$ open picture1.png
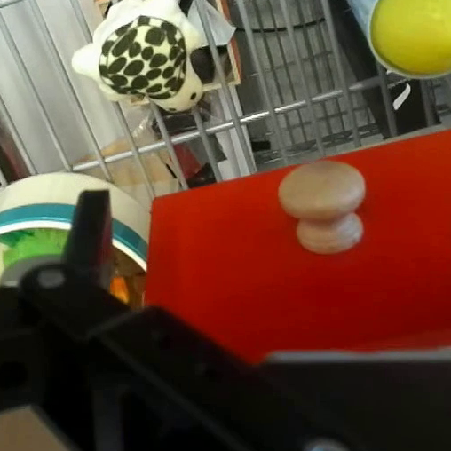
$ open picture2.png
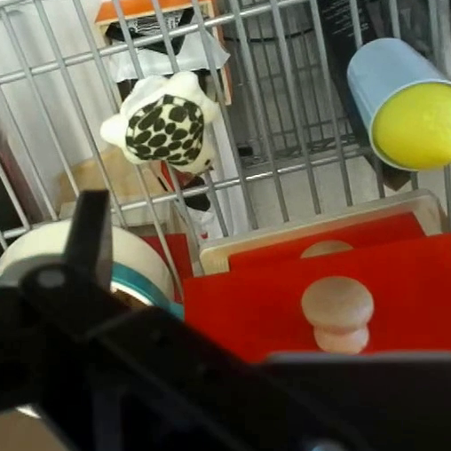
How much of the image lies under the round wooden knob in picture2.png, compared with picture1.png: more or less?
Less
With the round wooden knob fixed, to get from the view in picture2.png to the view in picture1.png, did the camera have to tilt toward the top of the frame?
No
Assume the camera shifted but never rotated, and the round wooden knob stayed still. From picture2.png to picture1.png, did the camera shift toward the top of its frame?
No
